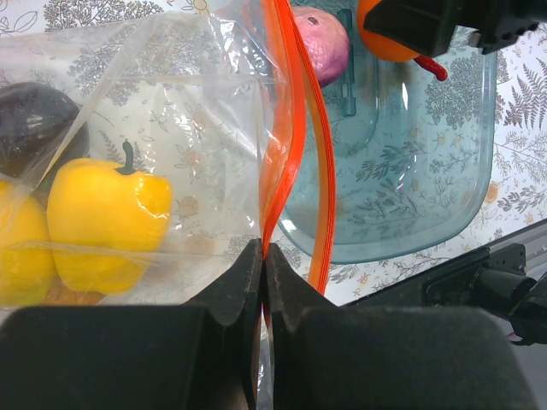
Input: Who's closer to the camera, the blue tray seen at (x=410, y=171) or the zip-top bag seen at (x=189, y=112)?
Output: the zip-top bag
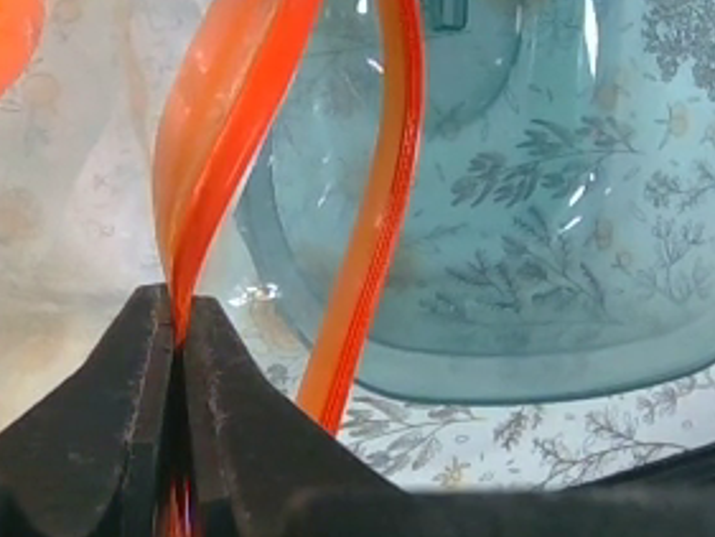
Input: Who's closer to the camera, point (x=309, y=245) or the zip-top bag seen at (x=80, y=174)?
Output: the zip-top bag seen at (x=80, y=174)
